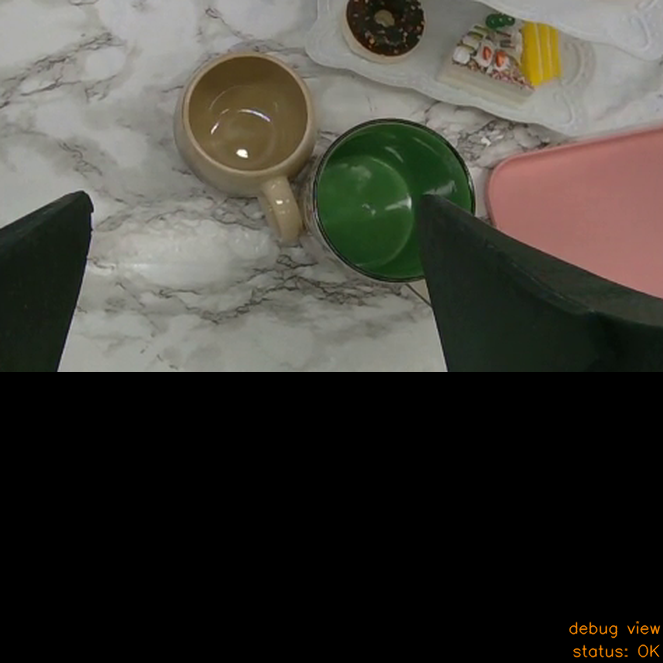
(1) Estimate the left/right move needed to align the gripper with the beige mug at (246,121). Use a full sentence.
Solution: The lateral offset of the beige mug at (246,121) from the gripper fingertips is 1.7cm to the left.
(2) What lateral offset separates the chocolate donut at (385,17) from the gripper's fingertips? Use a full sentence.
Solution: To be in line with the chocolate donut at (385,17), the fingertips should slide 9.7cm to the right.
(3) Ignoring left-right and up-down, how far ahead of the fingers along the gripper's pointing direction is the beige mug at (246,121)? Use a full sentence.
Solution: The axial distance from the jaws to the beige mug at (246,121) is 20.6cm.
